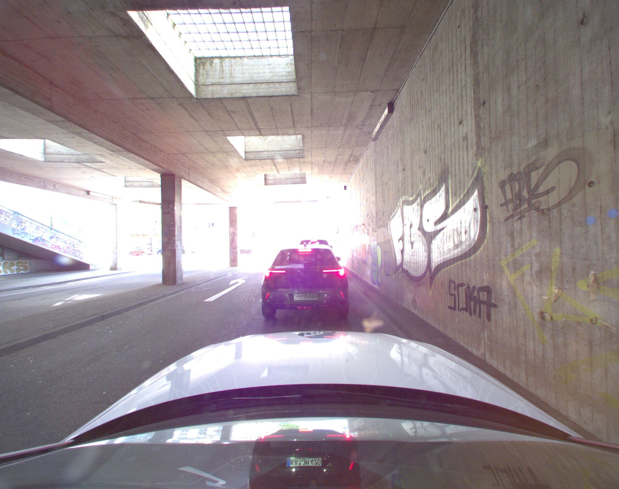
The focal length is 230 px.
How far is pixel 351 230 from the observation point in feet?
39.4

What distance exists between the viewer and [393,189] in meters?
5.74

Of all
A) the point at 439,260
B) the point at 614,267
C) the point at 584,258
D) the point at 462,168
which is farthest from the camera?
the point at 439,260

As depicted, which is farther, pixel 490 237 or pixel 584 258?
pixel 490 237

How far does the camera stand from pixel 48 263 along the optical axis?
1475 cm

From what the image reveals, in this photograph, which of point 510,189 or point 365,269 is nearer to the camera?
point 510,189

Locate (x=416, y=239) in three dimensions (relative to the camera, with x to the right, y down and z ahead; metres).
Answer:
(2.03, -0.08, 4.60)

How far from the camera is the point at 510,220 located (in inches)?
94.9

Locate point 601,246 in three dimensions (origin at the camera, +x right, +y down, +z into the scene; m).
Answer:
(2.05, 0.02, 1.65)

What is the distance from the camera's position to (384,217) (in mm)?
6573

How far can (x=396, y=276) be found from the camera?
573 centimetres

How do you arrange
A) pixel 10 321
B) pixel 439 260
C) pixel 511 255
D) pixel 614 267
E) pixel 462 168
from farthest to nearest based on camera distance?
pixel 10 321, pixel 439 260, pixel 462 168, pixel 511 255, pixel 614 267

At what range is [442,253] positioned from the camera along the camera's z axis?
3664 mm

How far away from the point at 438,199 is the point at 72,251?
792 inches

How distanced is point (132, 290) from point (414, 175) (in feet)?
28.9

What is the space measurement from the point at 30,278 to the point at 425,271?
18398 mm

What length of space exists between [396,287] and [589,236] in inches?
163

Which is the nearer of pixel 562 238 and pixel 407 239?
pixel 562 238

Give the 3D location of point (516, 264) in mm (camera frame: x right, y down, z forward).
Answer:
(2036, 212, 2322)

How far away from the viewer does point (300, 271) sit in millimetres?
4502

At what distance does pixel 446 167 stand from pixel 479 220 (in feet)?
3.61

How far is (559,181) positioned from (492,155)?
831 mm

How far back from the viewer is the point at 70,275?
1297 cm
